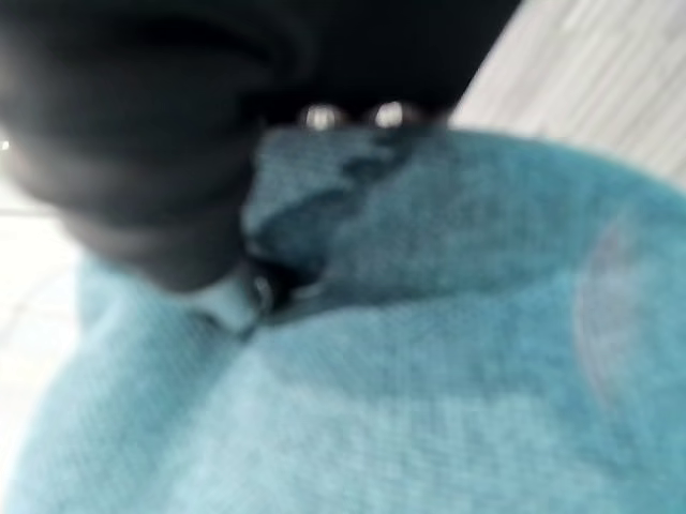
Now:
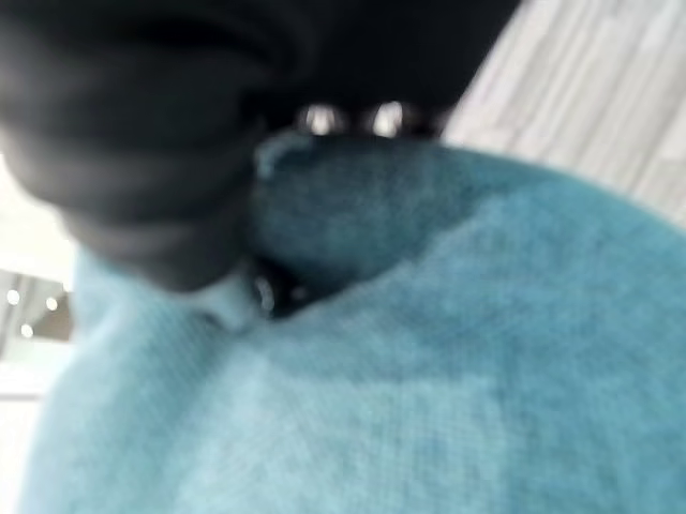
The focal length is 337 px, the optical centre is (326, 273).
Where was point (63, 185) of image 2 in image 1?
on the gripper
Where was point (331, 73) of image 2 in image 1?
on the gripper
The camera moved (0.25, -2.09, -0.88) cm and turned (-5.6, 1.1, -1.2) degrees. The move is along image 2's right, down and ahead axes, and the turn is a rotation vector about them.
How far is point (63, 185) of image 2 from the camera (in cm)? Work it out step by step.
Same point in image 1: it moves with the camera, so can't triangulate
Estimated depth: about 5.1 cm
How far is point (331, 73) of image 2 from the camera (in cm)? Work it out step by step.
Same point in image 1: it moves with the camera, so can't triangulate
Estimated depth: about 6.8 cm
